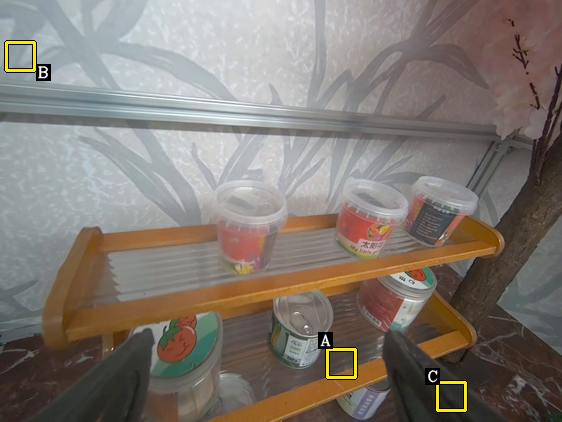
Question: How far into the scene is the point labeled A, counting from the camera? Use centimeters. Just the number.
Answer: 31.3

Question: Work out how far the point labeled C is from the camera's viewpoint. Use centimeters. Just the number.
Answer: 6.5

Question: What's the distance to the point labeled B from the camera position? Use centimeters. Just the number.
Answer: 26.1

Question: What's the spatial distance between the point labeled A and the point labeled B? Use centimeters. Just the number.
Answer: 53.2

